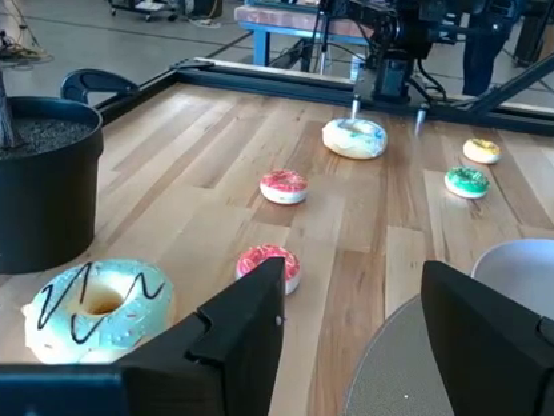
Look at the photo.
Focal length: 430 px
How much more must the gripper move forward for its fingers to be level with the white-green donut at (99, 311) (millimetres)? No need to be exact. 135
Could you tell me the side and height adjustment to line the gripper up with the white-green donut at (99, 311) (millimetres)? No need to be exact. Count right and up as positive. (-153, -99)
